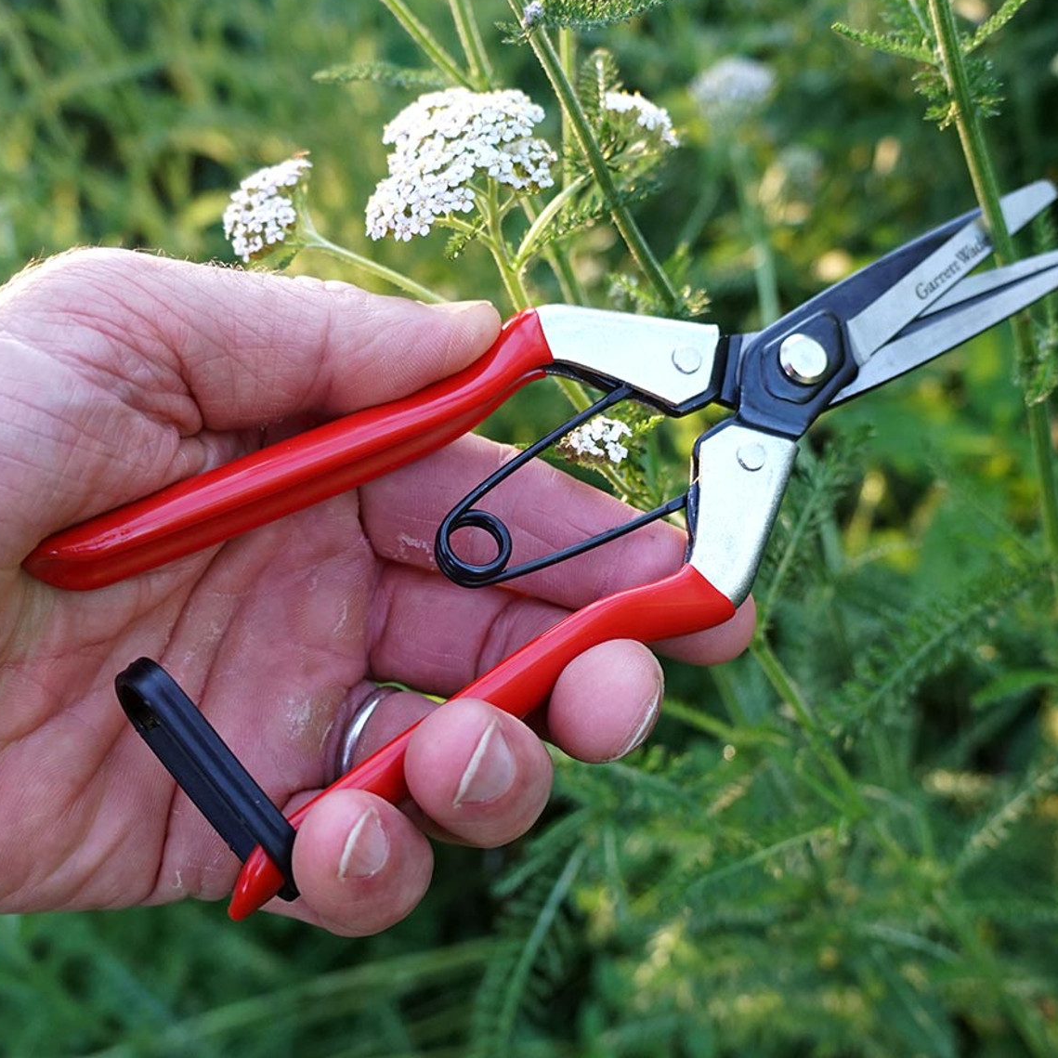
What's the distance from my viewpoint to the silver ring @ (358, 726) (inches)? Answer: ~14.1in.
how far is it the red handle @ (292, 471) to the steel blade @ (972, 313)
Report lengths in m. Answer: ~0.114m.
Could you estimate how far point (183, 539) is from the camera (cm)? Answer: ~32.5cm.
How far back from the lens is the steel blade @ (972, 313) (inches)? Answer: ~12.9in.
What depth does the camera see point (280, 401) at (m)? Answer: ~0.343m.
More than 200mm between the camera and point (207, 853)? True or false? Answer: True.
